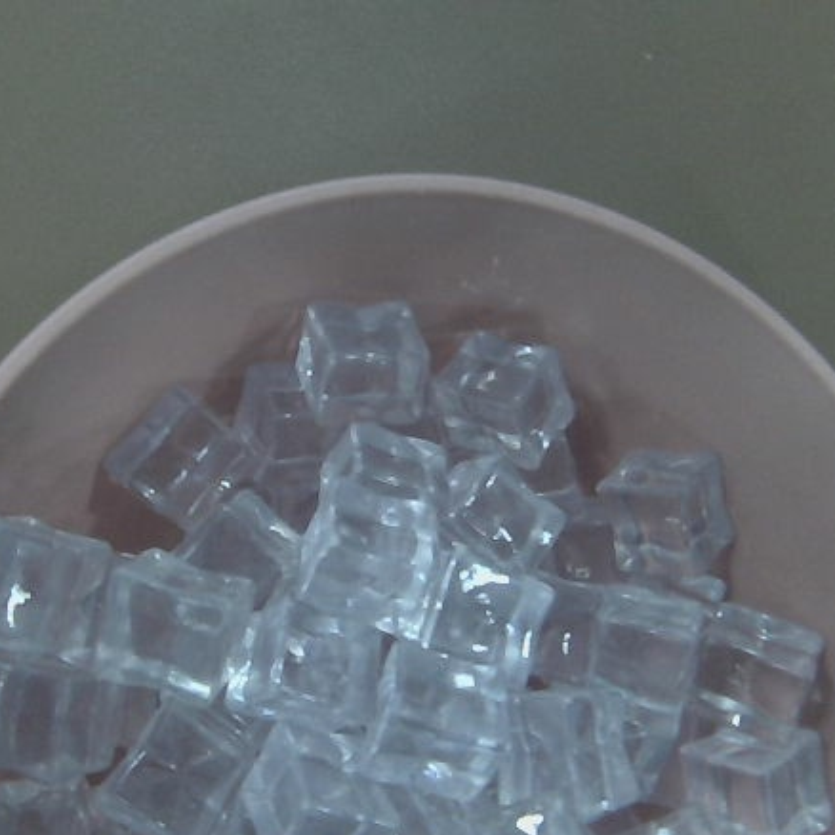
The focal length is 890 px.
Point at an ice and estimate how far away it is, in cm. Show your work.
Position in the image: (363, 353)
Opposite edges: (296, 364), (427, 364)
Span in the image = 427 - 296 = 131 px
True span ~ 2.9 cm
Distance = focal length * true span / span in the image = 890 * 2.9 / 131 = 19.7 cm
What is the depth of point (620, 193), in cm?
28.6
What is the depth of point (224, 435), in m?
0.201
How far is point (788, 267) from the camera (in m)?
0.295
